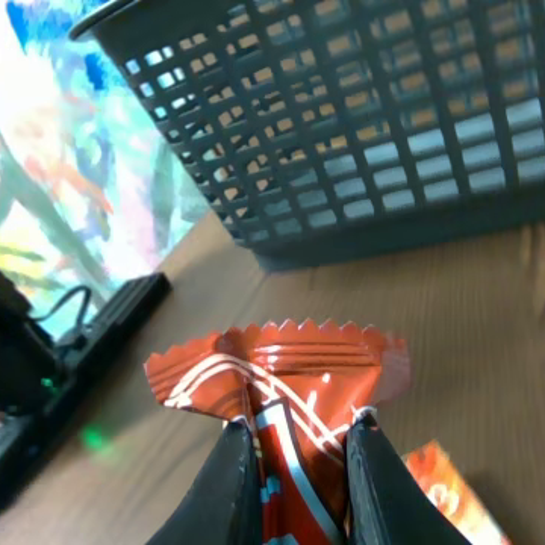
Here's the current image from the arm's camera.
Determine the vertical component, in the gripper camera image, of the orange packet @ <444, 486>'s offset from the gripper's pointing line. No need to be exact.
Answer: Down 98 millimetres
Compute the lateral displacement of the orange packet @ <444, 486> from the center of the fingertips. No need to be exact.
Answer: Right 65 millimetres
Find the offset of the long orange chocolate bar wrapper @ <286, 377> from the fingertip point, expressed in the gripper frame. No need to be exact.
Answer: Left 1 millimetre, up 13 millimetres, forward 5 millimetres
